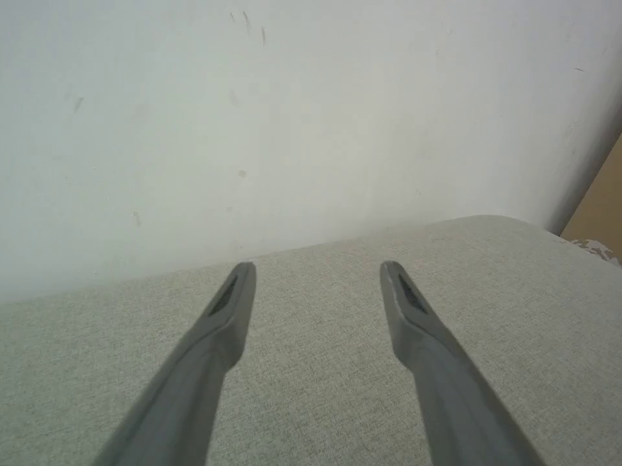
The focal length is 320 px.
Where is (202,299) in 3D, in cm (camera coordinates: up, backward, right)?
(-5.6, -27.8, -9.1)

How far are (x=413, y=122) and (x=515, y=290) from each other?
29.7 cm

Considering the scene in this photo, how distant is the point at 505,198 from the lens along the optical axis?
716mm

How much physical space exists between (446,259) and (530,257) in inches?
4.61

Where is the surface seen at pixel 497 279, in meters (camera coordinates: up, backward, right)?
(-0.048, -0.322, 0.193)

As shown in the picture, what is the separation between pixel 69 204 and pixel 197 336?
36.6 cm

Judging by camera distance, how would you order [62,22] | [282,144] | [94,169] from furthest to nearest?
[282,144] > [94,169] > [62,22]

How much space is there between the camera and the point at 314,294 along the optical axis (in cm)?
28.6

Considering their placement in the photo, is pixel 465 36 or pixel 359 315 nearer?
pixel 359 315

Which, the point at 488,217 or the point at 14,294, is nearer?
the point at 14,294

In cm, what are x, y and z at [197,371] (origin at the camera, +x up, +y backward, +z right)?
(-3.0, -7.1, -2.4)

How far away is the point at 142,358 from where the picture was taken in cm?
21.6

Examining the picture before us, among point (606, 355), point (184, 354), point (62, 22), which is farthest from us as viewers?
point (62, 22)

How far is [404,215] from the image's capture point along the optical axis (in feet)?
1.956

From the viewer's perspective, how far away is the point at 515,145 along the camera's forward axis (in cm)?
63.2

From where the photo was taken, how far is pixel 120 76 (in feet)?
1.028

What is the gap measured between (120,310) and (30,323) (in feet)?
0.207

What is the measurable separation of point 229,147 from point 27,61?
0.193 m

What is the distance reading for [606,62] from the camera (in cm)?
62.3

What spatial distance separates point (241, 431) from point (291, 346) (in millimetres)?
65

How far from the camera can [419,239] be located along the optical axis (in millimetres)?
401

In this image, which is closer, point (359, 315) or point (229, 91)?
point (359, 315)

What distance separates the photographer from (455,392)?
0.061 metres
